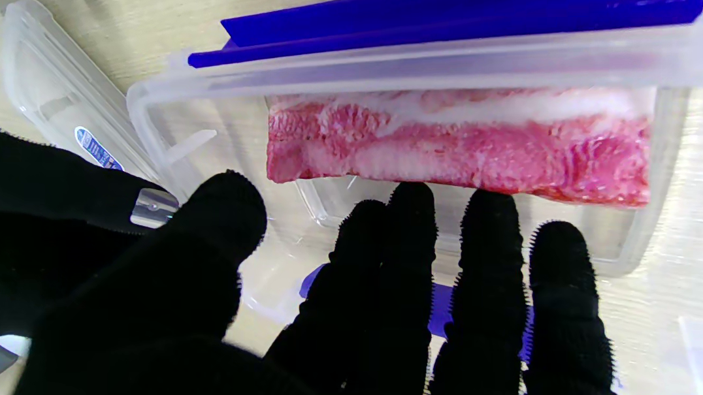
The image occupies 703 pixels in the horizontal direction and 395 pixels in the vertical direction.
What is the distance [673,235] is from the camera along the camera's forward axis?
0.477ft

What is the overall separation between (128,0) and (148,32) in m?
0.02

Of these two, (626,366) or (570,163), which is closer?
(570,163)

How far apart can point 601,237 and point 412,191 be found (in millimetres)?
94

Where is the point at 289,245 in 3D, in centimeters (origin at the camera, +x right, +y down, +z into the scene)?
(-4.2, 3.2, 24.1)

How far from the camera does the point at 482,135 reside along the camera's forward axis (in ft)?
0.33

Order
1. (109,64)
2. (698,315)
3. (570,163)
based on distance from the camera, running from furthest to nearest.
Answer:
(109,64) → (698,315) → (570,163)

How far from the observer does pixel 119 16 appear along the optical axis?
199mm

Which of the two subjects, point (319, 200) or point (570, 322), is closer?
point (570, 322)

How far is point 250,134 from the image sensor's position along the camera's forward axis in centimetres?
20.1

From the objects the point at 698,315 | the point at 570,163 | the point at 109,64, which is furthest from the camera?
the point at 109,64

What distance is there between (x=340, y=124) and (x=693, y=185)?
0.13 meters

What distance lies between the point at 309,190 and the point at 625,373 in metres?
0.21

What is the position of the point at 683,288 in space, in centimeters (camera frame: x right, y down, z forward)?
(14.7, 4.1, 15.9)

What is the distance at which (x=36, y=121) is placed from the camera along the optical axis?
0.953 ft

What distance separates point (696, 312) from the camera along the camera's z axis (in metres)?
0.16

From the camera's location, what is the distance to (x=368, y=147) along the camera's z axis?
0.376ft

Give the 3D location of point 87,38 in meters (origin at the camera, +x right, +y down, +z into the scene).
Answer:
(-0.169, -0.102, 0.223)

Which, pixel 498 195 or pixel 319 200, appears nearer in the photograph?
pixel 498 195

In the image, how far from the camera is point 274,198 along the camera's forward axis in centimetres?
22.7

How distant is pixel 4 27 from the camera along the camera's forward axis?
240 millimetres

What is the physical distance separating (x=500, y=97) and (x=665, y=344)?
178 mm

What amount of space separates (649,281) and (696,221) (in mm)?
40
